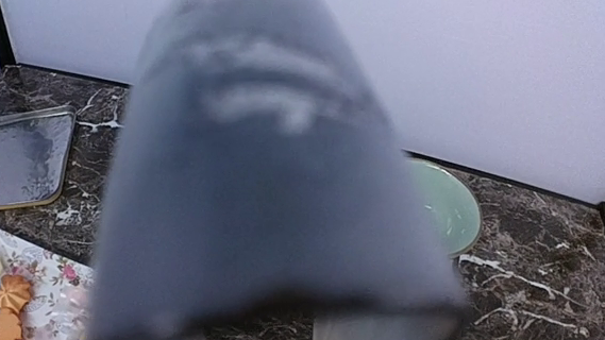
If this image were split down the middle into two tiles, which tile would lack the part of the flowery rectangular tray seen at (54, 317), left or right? right
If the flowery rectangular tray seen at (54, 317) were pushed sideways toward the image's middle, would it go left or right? right
